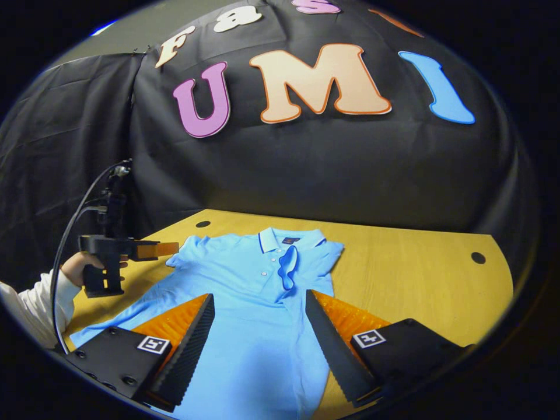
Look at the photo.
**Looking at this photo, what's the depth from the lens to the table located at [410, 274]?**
Approximately 11 inches.

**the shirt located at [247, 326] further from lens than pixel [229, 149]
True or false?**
false

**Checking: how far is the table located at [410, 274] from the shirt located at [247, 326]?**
Approximately 12 inches.

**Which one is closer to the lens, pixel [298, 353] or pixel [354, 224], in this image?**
Should be pixel [298, 353].

